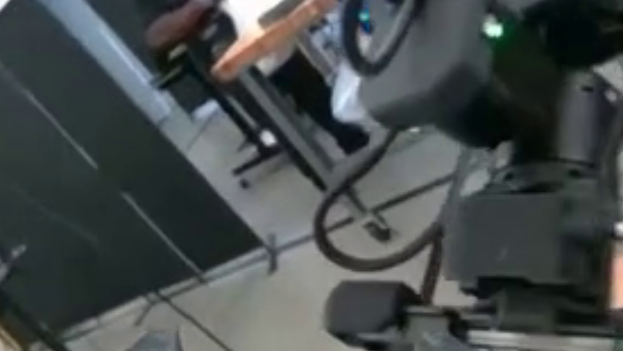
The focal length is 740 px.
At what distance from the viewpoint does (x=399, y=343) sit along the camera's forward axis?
0.339 m

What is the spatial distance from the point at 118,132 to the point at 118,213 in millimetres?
491

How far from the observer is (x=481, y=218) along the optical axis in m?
0.319

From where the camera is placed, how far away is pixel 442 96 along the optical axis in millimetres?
306

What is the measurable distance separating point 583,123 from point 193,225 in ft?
11.515

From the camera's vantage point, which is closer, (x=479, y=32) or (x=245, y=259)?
(x=479, y=32)

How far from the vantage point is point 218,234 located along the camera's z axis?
3778 millimetres

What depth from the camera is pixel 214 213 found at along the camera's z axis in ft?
12.142

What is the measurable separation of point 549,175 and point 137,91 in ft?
10.773

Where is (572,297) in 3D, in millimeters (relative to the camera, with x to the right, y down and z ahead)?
(107, 51, 309)

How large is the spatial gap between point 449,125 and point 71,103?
337.9cm

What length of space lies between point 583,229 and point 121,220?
368.1 cm

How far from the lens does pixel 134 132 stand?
137.83 inches

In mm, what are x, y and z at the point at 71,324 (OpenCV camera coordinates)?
(-1457, 905, 4283)

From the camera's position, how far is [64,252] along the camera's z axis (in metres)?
3.983

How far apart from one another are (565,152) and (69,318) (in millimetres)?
4318

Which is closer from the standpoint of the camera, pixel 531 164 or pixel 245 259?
pixel 531 164

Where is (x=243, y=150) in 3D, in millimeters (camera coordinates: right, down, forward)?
(-453, -156, 4812)

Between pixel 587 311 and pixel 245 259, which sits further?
pixel 245 259

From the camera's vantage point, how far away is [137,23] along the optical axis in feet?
12.166

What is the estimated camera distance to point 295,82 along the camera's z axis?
3.388m
